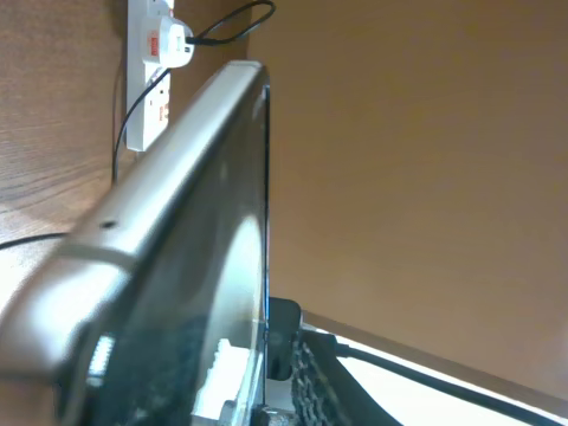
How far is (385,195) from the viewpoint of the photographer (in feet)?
2.599

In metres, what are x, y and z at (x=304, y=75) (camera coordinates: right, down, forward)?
(0.040, -0.278, 0.780)

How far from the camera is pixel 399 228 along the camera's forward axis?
80.1 centimetres

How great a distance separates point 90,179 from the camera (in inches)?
15.59

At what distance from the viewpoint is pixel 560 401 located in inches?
31.01

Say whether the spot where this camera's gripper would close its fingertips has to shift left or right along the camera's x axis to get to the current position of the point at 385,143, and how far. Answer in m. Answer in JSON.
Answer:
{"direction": "right", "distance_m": 0.205}

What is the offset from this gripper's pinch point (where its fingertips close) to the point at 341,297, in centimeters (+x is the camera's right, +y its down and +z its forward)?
(13.7, 15.7, 78.4)

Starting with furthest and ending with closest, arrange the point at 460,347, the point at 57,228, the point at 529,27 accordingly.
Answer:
the point at 460,347
the point at 529,27
the point at 57,228

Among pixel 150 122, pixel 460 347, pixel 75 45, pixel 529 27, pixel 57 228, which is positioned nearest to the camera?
pixel 75 45

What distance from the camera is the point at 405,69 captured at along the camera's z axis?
726 mm

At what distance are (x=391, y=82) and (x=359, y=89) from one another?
59 mm

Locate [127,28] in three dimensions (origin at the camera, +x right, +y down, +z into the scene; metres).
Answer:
(-0.170, -0.200, 0.402)

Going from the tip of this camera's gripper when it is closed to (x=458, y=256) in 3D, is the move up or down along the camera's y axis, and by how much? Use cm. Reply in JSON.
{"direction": "down", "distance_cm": 5.1}

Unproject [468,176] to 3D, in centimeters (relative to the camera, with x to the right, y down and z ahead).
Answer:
(33.9, -6.7, 74.0)

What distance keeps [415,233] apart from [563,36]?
399 millimetres

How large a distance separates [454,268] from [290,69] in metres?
0.515

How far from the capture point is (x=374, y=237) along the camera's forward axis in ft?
2.690

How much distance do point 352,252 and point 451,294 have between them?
211 mm

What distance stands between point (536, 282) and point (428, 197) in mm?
247

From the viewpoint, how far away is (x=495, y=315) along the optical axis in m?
0.786

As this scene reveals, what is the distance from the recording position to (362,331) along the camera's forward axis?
0.880 m

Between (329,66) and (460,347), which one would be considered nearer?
(329,66)

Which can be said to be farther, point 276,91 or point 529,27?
point 276,91

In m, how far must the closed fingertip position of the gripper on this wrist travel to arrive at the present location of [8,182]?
0.303

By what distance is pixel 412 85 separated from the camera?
2.397ft

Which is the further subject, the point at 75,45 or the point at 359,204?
the point at 359,204

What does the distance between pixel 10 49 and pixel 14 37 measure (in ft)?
0.033
